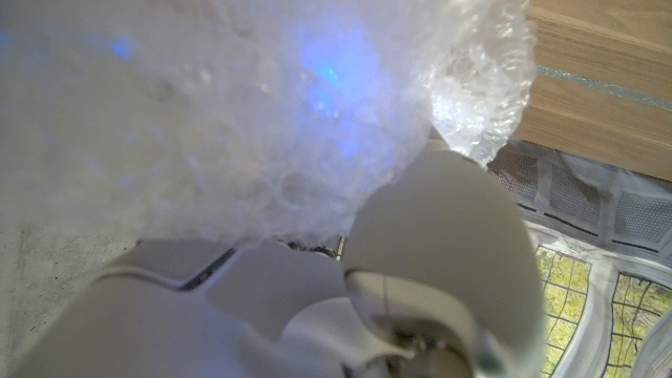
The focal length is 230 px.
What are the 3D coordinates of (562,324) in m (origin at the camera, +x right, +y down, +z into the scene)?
(0.534, 0.284, 0.561)

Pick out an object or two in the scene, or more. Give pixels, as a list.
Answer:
- crinkled film [314,116]

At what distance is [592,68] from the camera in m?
0.281

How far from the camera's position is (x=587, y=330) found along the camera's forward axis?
567mm

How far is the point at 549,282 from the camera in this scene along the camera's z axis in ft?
1.815

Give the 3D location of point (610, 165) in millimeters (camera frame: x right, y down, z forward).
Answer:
(681, -74, 588)

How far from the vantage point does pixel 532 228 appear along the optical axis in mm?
535

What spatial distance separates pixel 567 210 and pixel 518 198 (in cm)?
14.3

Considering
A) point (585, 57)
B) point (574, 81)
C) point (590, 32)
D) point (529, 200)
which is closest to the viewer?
point (590, 32)

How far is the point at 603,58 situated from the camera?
261 mm

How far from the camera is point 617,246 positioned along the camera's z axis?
59.5 centimetres

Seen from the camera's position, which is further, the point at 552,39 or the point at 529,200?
the point at 529,200

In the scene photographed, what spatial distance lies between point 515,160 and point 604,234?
0.303 m

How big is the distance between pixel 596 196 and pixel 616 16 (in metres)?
0.568

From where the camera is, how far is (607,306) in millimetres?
586

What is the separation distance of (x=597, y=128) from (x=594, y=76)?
0.195 metres

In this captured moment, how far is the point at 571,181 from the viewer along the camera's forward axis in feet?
1.882

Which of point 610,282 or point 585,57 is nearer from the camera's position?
point 585,57
